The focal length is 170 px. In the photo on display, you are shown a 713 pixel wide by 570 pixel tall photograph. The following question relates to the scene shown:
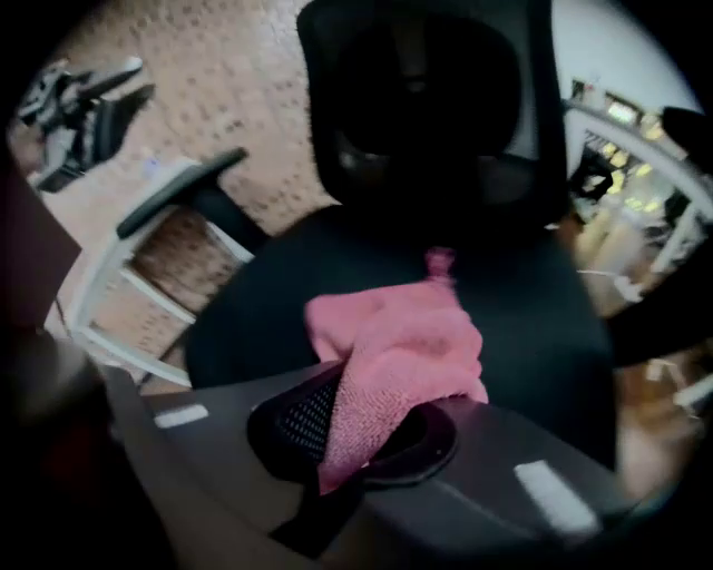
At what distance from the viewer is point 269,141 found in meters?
0.733

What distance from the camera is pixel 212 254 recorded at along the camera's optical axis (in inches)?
33.14

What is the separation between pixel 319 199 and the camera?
113.6cm

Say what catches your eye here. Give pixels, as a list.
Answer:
- cloth (400,345)

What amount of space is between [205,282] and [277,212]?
2.208 feet

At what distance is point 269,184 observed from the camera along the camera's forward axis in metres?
0.872

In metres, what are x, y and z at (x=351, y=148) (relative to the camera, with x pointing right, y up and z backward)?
(-0.012, 0.253, -0.273)

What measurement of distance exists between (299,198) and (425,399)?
48.42 inches

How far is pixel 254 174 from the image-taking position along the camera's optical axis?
789 mm

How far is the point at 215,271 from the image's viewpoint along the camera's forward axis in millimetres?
901

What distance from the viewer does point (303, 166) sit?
0.938 meters

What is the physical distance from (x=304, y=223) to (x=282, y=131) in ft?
3.108

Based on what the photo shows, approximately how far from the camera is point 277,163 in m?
0.833

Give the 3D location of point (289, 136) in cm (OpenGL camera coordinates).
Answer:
(-40.9, 86.1, -77.8)
